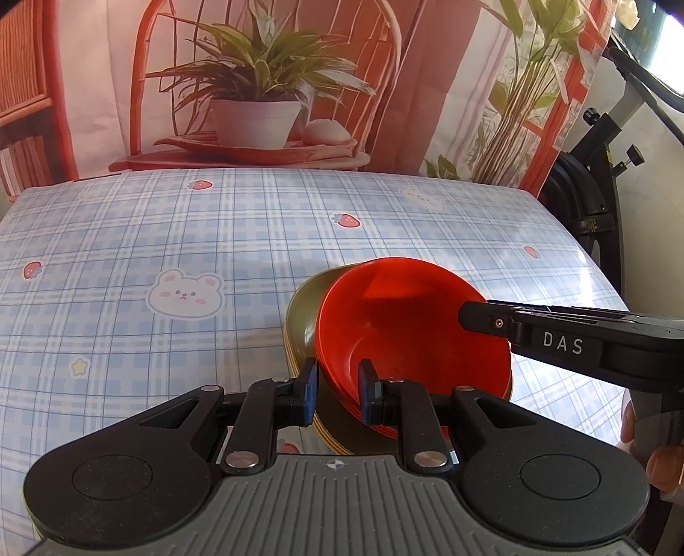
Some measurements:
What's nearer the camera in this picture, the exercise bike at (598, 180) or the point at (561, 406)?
point at (561, 406)

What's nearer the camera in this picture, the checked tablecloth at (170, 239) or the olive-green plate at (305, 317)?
olive-green plate

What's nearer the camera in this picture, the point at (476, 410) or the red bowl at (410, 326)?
point at (476, 410)

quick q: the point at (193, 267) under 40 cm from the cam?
yes

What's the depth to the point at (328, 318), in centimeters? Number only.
17.3

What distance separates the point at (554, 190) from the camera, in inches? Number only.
29.5

